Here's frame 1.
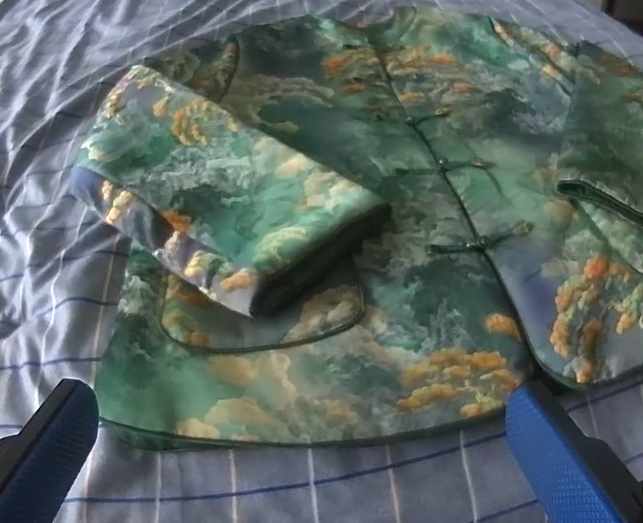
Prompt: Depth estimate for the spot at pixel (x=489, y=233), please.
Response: The picture puts the spot at pixel (x=489, y=233) at a depth of 14.3 inches.

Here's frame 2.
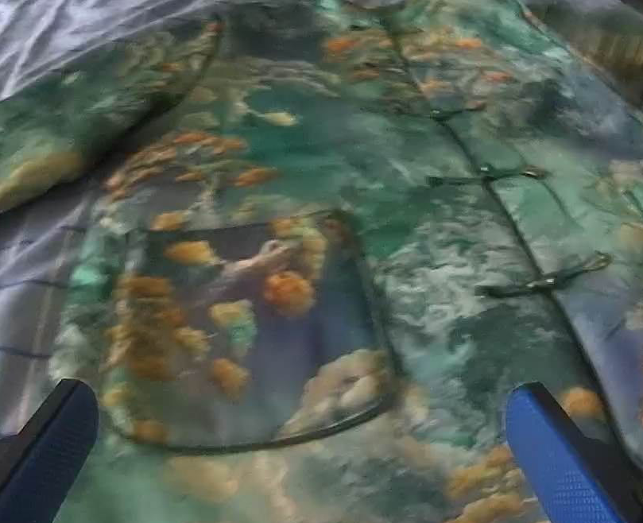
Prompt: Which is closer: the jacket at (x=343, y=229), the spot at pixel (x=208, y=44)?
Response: Comparing how far the jacket at (x=343, y=229) and the spot at pixel (x=208, y=44) are from the camera, the nearer is the jacket at (x=343, y=229).

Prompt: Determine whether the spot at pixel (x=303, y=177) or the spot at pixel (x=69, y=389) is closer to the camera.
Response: In the comparison between the spot at pixel (x=303, y=177) and the spot at pixel (x=69, y=389), the closer to the camera is the spot at pixel (x=69, y=389).

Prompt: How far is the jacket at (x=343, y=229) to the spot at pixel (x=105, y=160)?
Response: A straight line from the jacket at (x=343, y=229) to the spot at pixel (x=105, y=160) would be 8.3 inches long.

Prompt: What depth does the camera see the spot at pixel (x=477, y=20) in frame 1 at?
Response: The distance between the lens and the spot at pixel (x=477, y=20) in frame 1 is 24.6 inches.

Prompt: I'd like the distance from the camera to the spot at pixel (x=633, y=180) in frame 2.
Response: The depth at the spot at pixel (x=633, y=180) in frame 2 is 12.2 inches.

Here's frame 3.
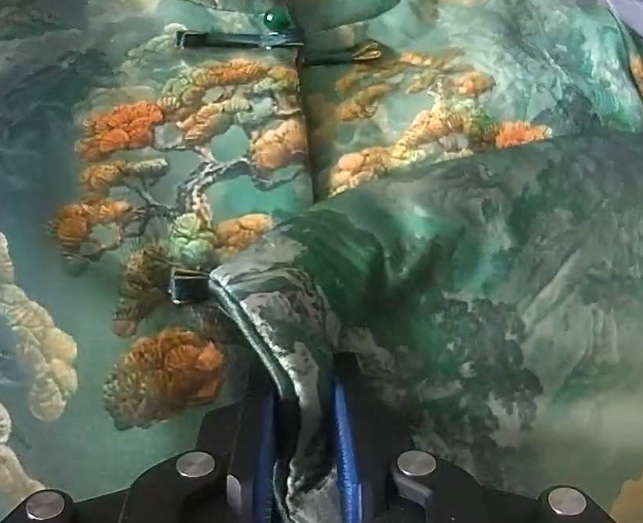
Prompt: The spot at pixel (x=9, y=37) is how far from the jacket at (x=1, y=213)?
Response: The Euclidean distance from the jacket at (x=1, y=213) to the spot at pixel (x=9, y=37) measures 3.3 inches.

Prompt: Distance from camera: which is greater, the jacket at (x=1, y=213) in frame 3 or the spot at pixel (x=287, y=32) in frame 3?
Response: In terms of distance to the camera, between the jacket at (x=1, y=213) in frame 3 and the spot at pixel (x=287, y=32) in frame 3 the larger belongs to the spot at pixel (x=287, y=32) in frame 3.

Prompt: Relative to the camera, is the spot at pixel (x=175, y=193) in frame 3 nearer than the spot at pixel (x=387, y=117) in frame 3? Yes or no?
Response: yes

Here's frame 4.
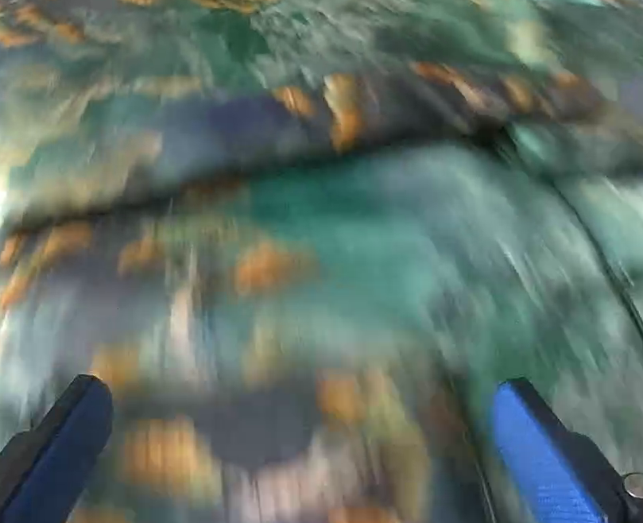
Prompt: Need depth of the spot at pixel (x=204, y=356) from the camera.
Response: The spot at pixel (x=204, y=356) sits 5.9 inches from the camera.

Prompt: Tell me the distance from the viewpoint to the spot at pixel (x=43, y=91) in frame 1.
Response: Looking through the camera, the spot at pixel (x=43, y=91) in frame 1 is about 24.4 inches away.

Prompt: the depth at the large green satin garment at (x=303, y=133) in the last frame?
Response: The camera sees the large green satin garment at (x=303, y=133) in the last frame at a depth of 7.5 inches.

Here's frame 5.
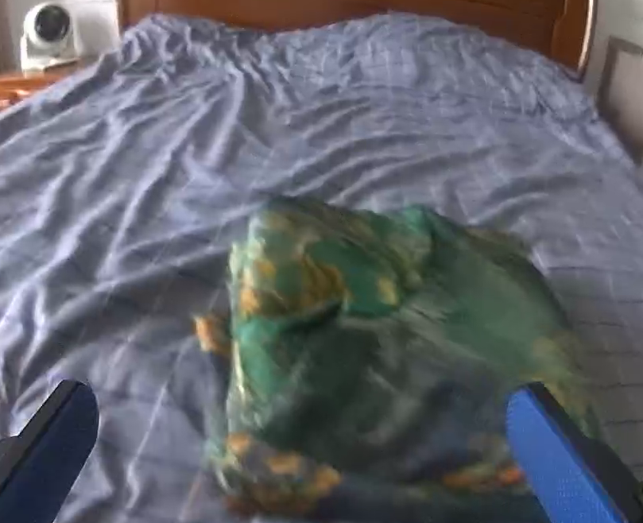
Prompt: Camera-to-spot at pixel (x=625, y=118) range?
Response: The distance between the lens and the spot at pixel (x=625, y=118) is 61.9 inches.

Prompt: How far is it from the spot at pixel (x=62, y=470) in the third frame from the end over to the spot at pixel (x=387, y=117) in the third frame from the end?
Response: The Euclidean distance from the spot at pixel (x=62, y=470) in the third frame from the end to the spot at pixel (x=387, y=117) in the third frame from the end measures 6.0 inches.

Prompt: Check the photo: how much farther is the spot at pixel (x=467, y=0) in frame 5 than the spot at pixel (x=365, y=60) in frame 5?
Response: Relative to the camera, the spot at pixel (x=467, y=0) in frame 5 is deeper than the spot at pixel (x=365, y=60) in frame 5 by 8.1 inches.

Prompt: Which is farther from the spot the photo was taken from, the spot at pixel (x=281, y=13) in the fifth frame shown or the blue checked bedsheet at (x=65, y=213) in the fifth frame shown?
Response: Ranking the spot at pixel (x=281, y=13) in the fifth frame shown and the blue checked bedsheet at (x=65, y=213) in the fifth frame shown by depth, the farther comes out as the spot at pixel (x=281, y=13) in the fifth frame shown.

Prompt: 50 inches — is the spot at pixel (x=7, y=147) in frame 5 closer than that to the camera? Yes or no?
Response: yes

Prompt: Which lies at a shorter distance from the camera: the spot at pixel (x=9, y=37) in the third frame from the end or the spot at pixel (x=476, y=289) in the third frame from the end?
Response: Comparing how far the spot at pixel (x=9, y=37) in the third frame from the end and the spot at pixel (x=476, y=289) in the third frame from the end are from the camera, the nearer is the spot at pixel (x=476, y=289) in the third frame from the end.

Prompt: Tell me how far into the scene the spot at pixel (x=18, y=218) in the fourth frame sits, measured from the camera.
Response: The spot at pixel (x=18, y=218) in the fourth frame is at a depth of 6.5 inches.

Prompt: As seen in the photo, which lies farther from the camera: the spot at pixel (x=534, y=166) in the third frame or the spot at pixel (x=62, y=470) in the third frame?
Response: Between the spot at pixel (x=534, y=166) in the third frame and the spot at pixel (x=62, y=470) in the third frame, the more distant from the lens is the spot at pixel (x=534, y=166) in the third frame.

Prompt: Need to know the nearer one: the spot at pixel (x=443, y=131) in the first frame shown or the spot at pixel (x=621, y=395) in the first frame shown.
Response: Comparing how far the spot at pixel (x=443, y=131) in the first frame shown and the spot at pixel (x=621, y=395) in the first frame shown are from the camera, the nearer is the spot at pixel (x=621, y=395) in the first frame shown.

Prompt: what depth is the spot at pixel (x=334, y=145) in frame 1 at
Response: In camera coordinates, the spot at pixel (x=334, y=145) in frame 1 has a depth of 17.8 inches.

